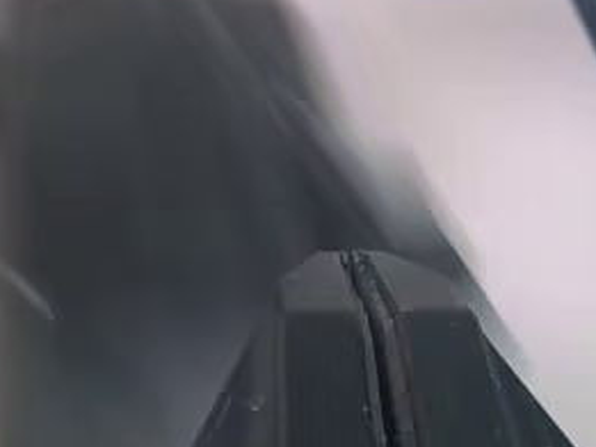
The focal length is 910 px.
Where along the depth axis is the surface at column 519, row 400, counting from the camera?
7.0 cm
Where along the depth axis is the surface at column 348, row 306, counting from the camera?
7.7 cm
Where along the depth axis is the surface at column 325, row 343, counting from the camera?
7.2 cm
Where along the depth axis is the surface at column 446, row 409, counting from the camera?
6.7 cm
